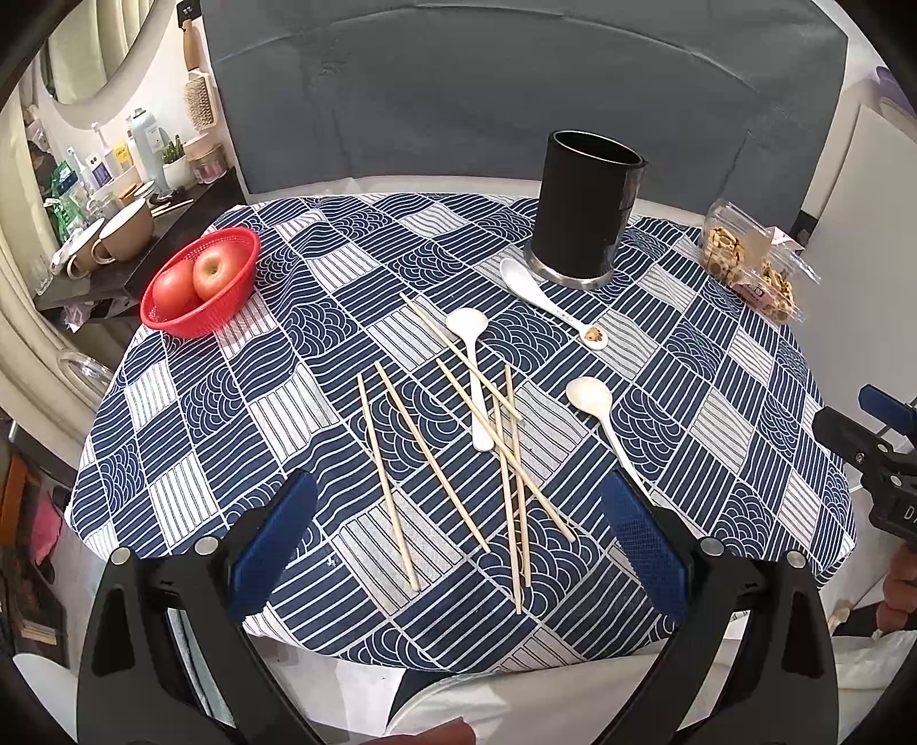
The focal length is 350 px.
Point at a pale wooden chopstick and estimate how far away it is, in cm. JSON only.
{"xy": [399, 404], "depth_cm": 29.7}
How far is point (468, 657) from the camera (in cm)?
18.5
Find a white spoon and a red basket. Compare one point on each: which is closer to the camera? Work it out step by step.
White spoon: pixel (517, 278), depth ≈ 36.6 cm
Red basket: pixel (211, 314), depth ≈ 31.3 cm
Depths: 31.3 < 36.6
Closer: red basket
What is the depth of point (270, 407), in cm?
29.5
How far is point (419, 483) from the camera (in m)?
0.262
